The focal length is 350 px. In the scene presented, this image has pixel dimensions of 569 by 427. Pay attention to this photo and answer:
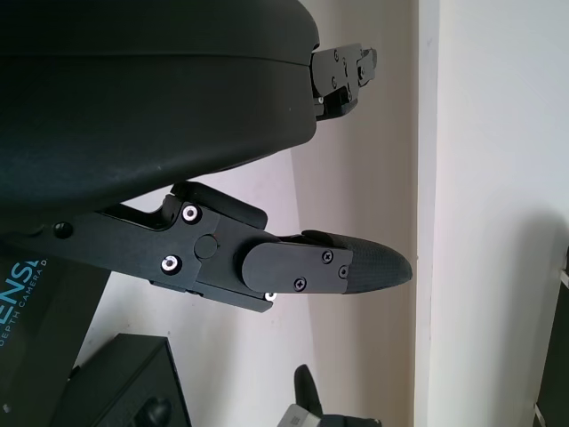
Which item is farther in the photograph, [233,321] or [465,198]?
[465,198]

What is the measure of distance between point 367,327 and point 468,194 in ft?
0.99

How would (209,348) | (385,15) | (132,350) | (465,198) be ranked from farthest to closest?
(465,198) > (385,15) > (209,348) > (132,350)

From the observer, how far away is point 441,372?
761mm

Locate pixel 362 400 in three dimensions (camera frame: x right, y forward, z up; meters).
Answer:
(0.169, 0.742, -0.408)

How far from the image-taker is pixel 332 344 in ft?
2.26

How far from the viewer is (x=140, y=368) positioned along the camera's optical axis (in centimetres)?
17.3

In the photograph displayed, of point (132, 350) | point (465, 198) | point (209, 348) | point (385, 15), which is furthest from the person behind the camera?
point (465, 198)

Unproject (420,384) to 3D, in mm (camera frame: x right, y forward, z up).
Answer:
(257, 648, -326)

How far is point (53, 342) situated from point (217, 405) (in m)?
0.24

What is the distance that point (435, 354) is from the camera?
0.74 metres

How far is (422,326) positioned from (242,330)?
0.36 metres

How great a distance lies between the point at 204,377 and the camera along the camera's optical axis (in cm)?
30.1

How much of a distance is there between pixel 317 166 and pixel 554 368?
61.9 centimetres

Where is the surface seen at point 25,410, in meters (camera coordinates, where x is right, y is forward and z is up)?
(-0.086, 0.116, -0.067)

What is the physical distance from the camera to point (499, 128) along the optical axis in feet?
1.79

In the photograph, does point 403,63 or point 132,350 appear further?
point 403,63

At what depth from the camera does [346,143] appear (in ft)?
1.71

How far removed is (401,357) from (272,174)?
459mm

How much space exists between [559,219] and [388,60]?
1.414 ft

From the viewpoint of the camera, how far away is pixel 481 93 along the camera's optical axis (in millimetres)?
525

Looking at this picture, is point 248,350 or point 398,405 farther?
point 398,405

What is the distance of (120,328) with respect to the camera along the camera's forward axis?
0.20m
